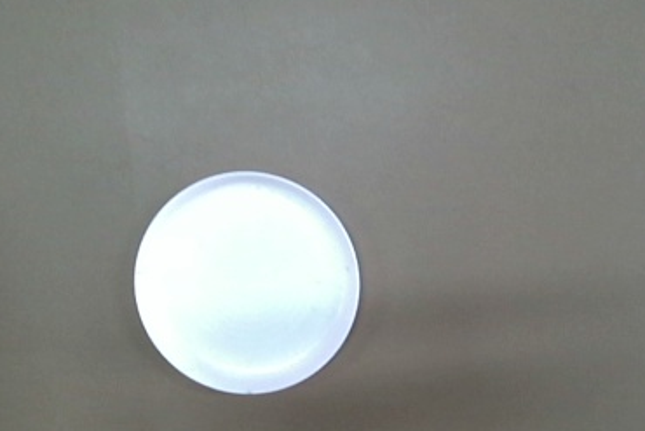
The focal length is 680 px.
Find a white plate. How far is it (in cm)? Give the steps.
Position in the image: (244, 283)
Edge pixels: (135, 282), (359, 282)
Span in pixels = 359 − 135 = 224 px
True span ≈ 18.6 cm
Distance = focal length × true span / span in pixels = 680 × 18.6 / 224 = 56.5 cm
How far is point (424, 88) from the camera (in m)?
0.555
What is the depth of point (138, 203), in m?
0.564
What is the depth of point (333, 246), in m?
0.564
